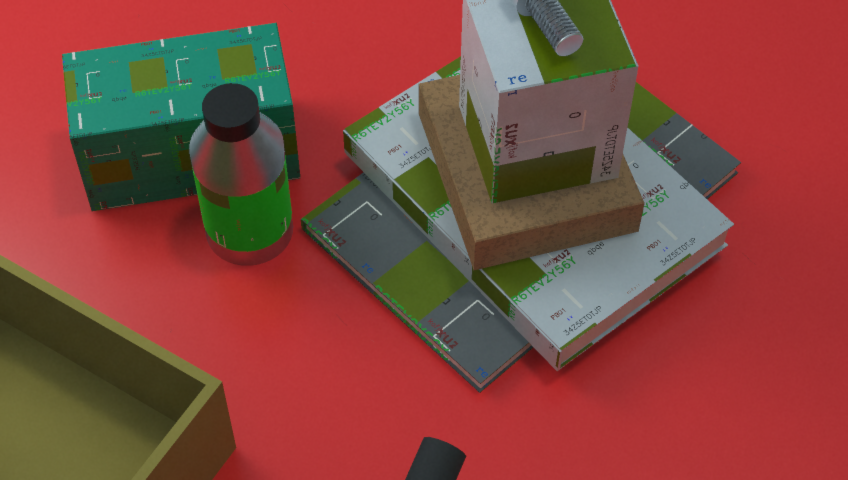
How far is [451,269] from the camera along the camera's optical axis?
2.974 feet

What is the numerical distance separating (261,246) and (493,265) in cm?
13.6

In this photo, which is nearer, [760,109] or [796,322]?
[796,322]

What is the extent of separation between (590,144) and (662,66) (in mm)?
184

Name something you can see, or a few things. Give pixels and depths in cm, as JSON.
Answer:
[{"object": "bolt", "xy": [552, 24], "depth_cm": 78.9}]

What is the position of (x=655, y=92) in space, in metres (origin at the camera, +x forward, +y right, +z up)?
(0.994, 0.146, 0.093)

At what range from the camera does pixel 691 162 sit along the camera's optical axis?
95.0cm

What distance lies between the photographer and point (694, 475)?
848 mm

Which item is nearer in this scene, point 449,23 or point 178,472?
point 178,472

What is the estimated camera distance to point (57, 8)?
1032 mm

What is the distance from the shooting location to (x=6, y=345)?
34.93 inches

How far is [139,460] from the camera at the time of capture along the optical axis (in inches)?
33.39

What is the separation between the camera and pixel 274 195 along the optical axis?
2.881ft

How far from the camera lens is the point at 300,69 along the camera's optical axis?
39.52 inches

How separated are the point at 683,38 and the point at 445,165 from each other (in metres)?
0.22

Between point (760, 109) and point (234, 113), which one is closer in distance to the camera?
point (234, 113)

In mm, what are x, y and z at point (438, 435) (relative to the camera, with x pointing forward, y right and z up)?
(860, 8, -107)

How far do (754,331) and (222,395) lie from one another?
1.009 ft
